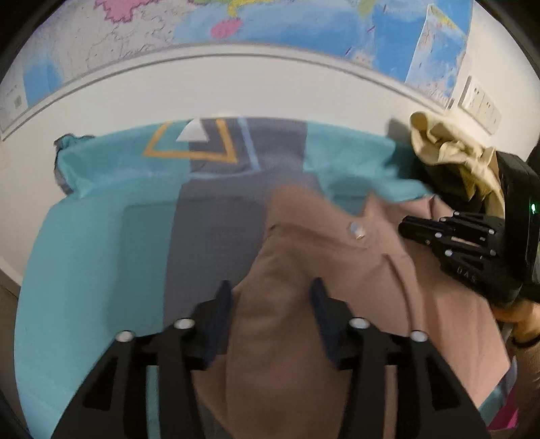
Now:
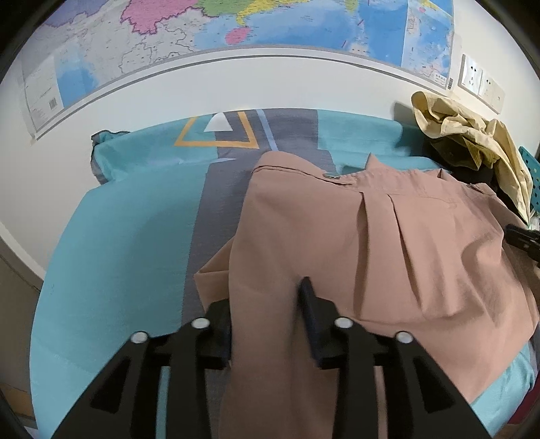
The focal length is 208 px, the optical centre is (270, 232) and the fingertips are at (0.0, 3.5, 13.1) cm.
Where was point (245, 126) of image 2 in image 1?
[224, 137]
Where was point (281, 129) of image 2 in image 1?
[265, 143]
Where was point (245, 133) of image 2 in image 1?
[223, 145]
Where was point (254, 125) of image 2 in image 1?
[234, 137]
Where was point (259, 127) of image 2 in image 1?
[240, 139]
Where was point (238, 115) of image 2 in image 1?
[216, 124]
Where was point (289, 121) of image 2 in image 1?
[275, 134]
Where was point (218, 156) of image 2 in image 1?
[192, 169]
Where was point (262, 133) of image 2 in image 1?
[242, 146]
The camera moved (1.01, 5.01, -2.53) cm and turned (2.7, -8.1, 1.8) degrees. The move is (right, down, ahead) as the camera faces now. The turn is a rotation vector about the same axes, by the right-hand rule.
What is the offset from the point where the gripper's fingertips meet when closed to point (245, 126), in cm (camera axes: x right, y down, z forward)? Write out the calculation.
Match in image 1: (224, 137)
Lens distortion: too large to triangulate
Estimated depth: about 29.5 cm
Right of the camera: about -3.8 cm
Down from the camera: about -16.6 cm
From the fingertips = (right, down, depth) - fingertips = (-3.8, -16.6, 29.5) - (0.0, 3.5, 13.1) = (-3.8, -20.1, 16.4) cm
Would the fingertips close on that exact spot? no
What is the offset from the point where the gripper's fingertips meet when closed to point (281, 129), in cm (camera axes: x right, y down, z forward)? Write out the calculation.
Match in image 1: (265, 143)
Lens distortion: too large to triangulate
Estimated depth: about 30.1 cm
Right of the camera: about 1.8 cm
Down from the camera: about -16.2 cm
From the fingertips = (right, down, depth) - fingertips = (1.8, -16.2, 30.1) - (0.0, 3.5, 13.1) = (1.8, -19.7, 17.0) cm
Would the fingertips close on that exact spot? no
